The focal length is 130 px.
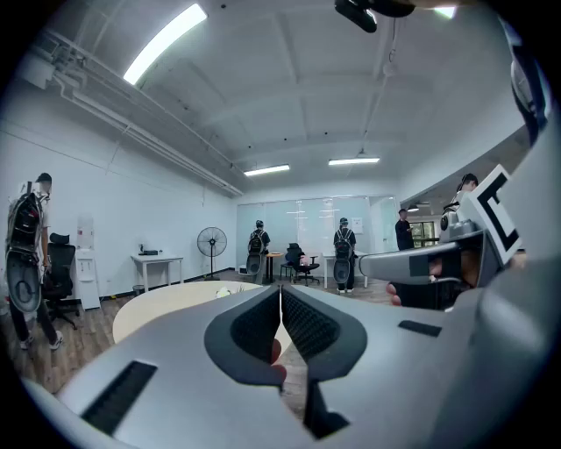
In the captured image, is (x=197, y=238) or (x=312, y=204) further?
(x=312, y=204)

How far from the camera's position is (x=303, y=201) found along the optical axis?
404.1 cm

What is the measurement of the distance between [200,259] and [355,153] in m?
5.130

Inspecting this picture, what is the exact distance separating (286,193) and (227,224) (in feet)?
7.123

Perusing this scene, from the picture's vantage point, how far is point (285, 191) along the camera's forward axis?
4.259 meters

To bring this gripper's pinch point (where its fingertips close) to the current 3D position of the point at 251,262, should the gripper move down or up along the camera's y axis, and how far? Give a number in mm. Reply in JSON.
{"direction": "down", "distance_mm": 789}

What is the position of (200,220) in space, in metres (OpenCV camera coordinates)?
(-2.063, -0.046, 3.150)

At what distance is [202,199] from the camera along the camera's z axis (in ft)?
10.680

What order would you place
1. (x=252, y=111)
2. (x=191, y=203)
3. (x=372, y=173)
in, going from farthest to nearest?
(x=372, y=173), (x=191, y=203), (x=252, y=111)

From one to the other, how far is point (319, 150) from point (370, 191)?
78.54 inches

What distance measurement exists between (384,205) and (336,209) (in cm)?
156.7

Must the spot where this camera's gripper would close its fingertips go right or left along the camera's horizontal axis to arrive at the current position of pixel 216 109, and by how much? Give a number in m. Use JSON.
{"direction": "left", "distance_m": 1.254}

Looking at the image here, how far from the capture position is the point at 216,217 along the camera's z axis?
3.723 meters

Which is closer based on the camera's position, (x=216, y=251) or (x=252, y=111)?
(x=252, y=111)

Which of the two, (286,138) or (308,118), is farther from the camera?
(286,138)

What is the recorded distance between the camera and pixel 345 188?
376.7 cm

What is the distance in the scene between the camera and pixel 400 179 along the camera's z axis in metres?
3.158

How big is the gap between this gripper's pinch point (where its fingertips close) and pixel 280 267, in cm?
375.6

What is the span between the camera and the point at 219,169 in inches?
138.54

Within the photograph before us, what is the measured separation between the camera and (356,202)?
3.638m

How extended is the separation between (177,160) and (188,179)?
723 mm

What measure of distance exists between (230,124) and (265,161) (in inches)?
60.40

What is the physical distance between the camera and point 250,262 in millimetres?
2665

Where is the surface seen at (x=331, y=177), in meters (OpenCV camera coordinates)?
(1.659, -1.425, 3.933)

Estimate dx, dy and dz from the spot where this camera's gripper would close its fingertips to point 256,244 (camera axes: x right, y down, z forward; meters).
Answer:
(-0.483, 0.396, 2.554)

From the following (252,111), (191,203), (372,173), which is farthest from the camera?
(372,173)

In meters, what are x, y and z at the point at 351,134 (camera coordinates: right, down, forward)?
(1.735, -2.134, 2.643)
